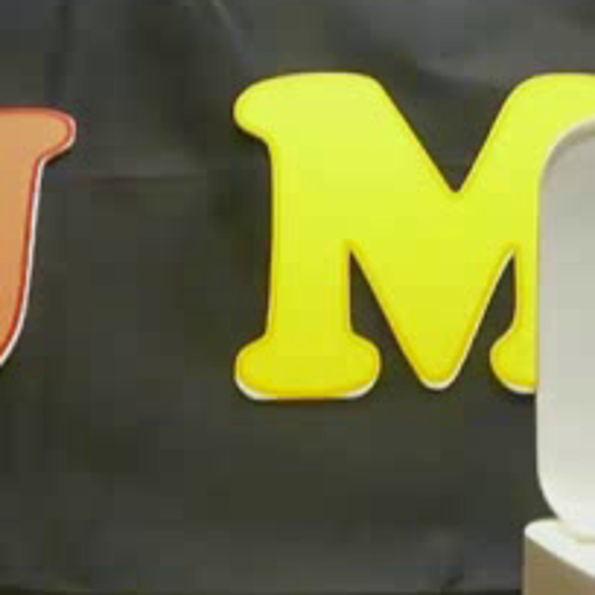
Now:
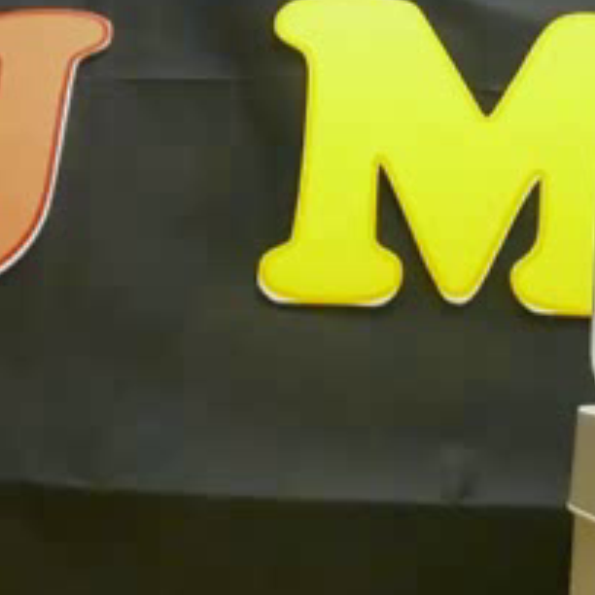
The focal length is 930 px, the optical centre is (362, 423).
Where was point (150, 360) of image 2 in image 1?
[133, 460]
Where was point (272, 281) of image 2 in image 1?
[250, 377]
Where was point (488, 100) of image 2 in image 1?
[456, 176]
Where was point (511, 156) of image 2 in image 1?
[483, 232]
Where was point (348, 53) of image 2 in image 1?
[310, 139]
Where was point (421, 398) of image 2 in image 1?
[405, 487]
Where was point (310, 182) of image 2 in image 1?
[281, 274]
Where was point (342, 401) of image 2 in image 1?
[326, 494]
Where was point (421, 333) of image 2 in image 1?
[402, 421]
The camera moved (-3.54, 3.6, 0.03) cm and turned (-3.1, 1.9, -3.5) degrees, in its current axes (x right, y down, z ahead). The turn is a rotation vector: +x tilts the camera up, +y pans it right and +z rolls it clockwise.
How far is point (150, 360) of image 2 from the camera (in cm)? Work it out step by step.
Match in image 1: (133, 460)
Lens distortion: too large to triangulate
Depth ~ 65.0 cm
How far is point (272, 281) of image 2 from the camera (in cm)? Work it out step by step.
Match in image 1: (250, 377)
Lens distortion: too large to triangulate
Depth ~ 66.4 cm
